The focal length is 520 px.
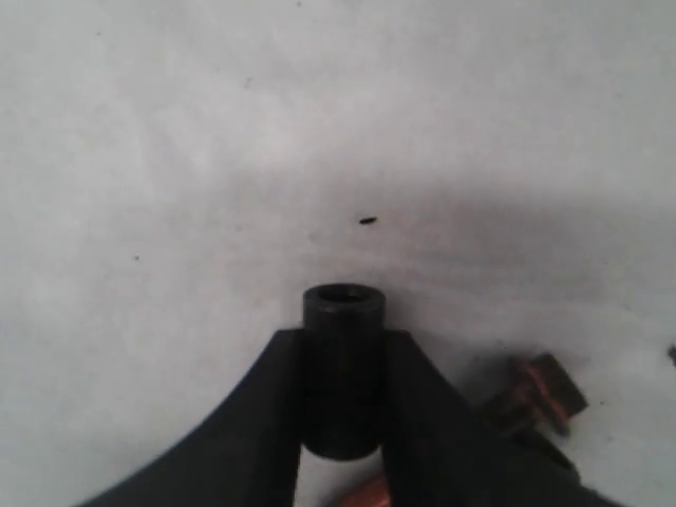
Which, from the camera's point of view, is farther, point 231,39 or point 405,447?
point 231,39

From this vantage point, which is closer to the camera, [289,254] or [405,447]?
[405,447]

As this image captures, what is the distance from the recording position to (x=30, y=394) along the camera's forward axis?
13.2 cm

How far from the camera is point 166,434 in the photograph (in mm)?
134

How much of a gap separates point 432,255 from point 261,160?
4.7 cm

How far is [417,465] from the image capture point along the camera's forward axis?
0.247ft

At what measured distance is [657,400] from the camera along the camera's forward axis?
0.442 ft

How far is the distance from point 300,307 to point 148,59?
0.220ft

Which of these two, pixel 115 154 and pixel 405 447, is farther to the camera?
pixel 115 154

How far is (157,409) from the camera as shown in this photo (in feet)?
0.437

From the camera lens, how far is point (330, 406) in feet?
0.331

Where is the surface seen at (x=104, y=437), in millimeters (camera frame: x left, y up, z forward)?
(60, -53, 134)

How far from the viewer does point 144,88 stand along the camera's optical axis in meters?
0.118

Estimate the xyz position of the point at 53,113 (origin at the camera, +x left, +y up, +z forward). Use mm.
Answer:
(64, 26, 119)

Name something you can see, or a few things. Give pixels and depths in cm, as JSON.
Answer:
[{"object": "white cloth", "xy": [158, 160], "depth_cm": 12.1}, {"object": "short black sleeve", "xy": [344, 311], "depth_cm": 9.9}]

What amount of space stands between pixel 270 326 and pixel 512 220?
6.5cm

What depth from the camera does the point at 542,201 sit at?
125 millimetres

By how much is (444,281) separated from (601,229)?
40mm
